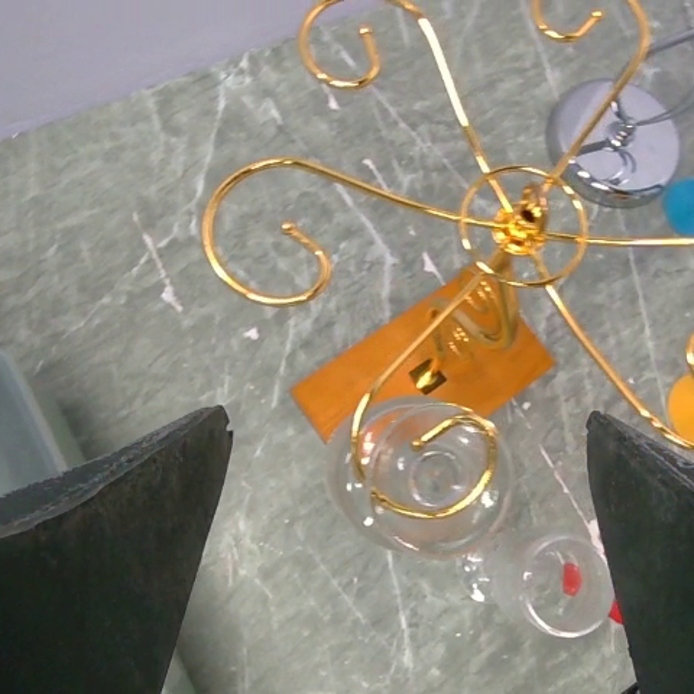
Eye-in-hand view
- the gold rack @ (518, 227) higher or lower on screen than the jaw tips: Higher.
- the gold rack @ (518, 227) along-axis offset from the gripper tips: 13 cm.
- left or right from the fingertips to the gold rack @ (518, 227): Right.
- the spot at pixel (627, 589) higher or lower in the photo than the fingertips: Lower.
